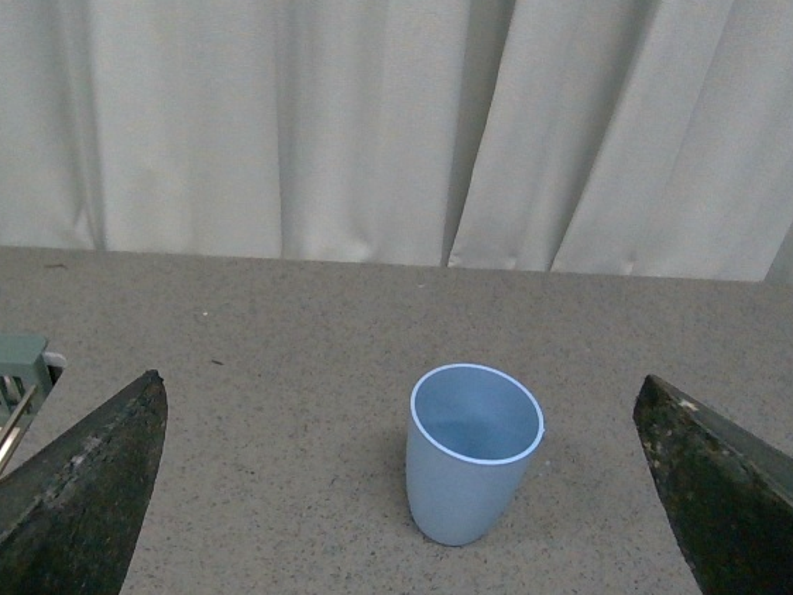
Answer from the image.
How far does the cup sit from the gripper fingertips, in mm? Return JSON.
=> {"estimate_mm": 302}
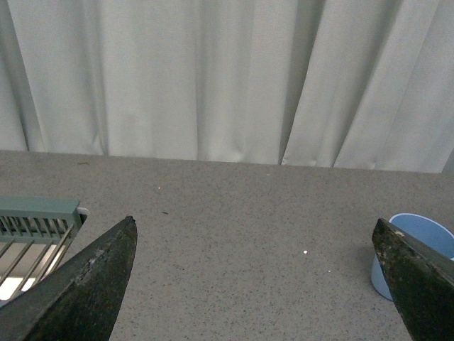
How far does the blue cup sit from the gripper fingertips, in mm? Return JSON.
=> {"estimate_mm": 381}
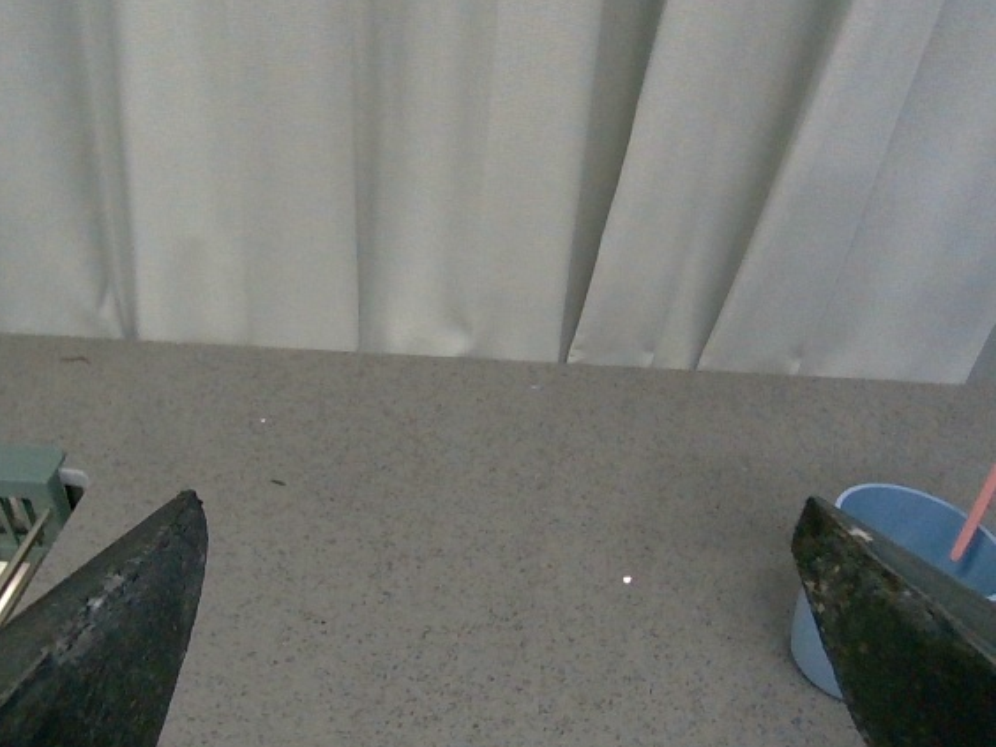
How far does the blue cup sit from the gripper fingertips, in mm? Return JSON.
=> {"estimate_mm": 383}
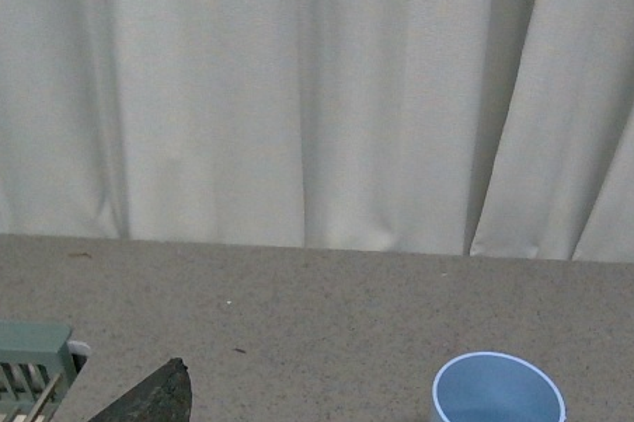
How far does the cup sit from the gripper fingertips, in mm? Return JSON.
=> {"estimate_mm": 300}
